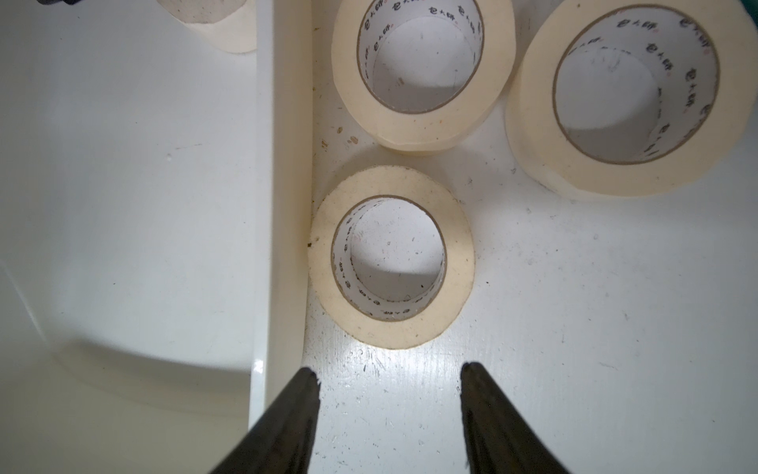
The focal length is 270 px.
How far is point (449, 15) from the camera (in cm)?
19.2
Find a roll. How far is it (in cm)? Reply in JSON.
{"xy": [459, 262], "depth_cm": 17.2}
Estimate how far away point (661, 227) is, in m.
0.181
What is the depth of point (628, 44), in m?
0.172
